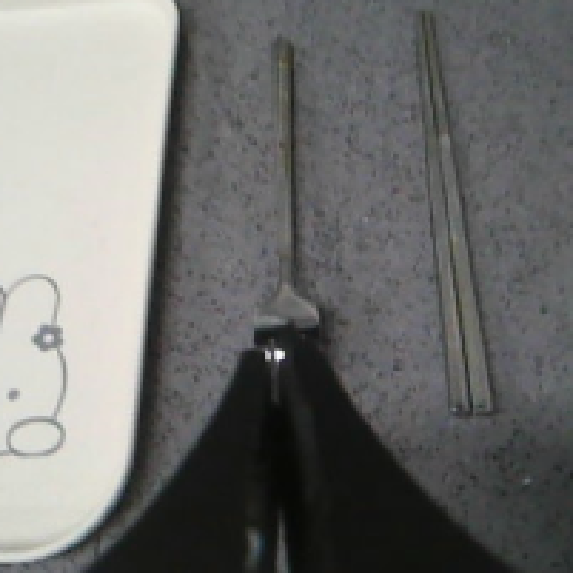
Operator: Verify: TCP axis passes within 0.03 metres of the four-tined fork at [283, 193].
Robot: No.
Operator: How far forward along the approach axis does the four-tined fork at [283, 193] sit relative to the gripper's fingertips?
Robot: About 0.212 metres.
